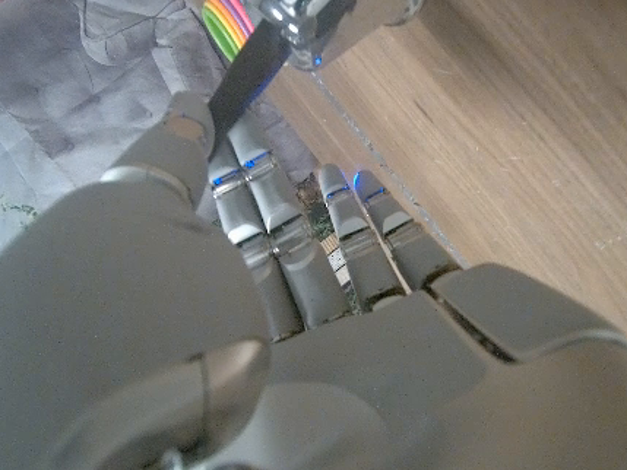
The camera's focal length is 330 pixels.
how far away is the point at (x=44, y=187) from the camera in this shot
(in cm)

around 64.4 centimetres

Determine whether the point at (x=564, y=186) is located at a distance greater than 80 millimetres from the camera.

yes

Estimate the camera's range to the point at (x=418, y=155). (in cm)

around 30.4 centimetres

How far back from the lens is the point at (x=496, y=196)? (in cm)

around 24.5 centimetres

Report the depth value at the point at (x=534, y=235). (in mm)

around 237 millimetres

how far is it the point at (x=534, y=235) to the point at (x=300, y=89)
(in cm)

around 34.2 centimetres

